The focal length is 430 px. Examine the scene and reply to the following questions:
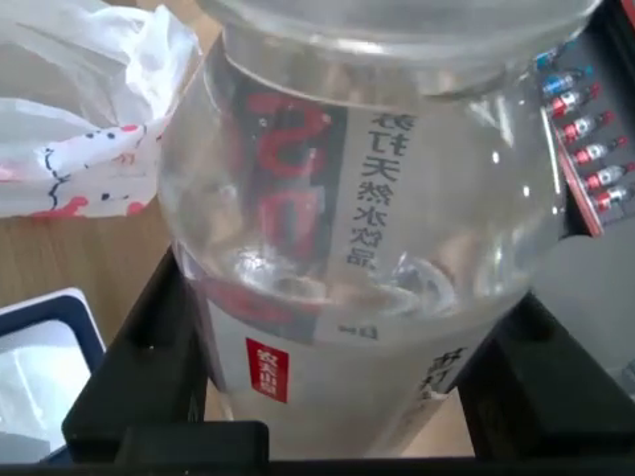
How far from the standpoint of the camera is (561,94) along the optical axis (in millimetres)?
963

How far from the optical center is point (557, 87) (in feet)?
3.158

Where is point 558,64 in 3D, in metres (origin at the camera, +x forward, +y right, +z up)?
(0.958, 0.513, 0.372)

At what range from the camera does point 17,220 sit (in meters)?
0.281

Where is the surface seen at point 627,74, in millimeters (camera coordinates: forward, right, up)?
(947, 645, 342)

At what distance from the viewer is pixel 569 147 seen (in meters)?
0.973

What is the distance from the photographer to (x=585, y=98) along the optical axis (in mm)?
960

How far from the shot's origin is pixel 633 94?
951 millimetres

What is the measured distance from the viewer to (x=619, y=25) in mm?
928

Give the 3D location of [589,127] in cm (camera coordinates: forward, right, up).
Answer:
(96.6, 57.9, 23.7)

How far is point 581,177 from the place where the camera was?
3.218ft

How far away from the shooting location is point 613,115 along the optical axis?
0.959 metres
